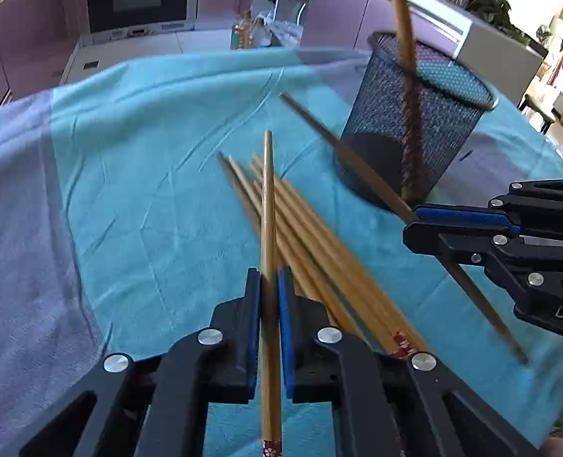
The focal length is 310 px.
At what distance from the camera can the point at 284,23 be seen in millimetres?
1365

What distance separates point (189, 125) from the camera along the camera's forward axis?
194 millimetres

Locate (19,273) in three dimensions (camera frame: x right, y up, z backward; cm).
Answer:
(-13.4, -2.8, -11.3)

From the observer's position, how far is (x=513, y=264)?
0.299ft

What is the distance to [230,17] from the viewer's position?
1857 millimetres

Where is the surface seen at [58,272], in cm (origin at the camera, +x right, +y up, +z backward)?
(-11.0, -2.5, -12.1)

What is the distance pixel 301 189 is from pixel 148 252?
9.5cm

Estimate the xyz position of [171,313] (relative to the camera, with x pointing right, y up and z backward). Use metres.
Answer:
(-0.049, -0.039, -0.127)

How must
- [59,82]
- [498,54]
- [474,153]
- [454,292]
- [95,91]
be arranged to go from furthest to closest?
[59,82] > [498,54] > [474,153] > [95,91] > [454,292]

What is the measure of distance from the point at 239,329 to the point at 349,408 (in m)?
0.04

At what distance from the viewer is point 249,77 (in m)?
0.24

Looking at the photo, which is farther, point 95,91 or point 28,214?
point 95,91

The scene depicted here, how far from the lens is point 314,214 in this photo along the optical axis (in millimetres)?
171

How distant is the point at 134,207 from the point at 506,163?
345mm

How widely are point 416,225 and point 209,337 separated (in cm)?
9.8

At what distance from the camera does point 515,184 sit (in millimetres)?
136

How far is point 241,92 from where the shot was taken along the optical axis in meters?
0.23

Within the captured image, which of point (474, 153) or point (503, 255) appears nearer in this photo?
point (503, 255)

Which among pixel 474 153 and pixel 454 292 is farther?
pixel 474 153

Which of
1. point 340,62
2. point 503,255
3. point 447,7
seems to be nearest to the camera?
point 503,255

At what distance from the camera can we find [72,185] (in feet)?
0.49

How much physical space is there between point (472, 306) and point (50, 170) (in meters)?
0.28

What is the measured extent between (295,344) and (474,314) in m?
0.14
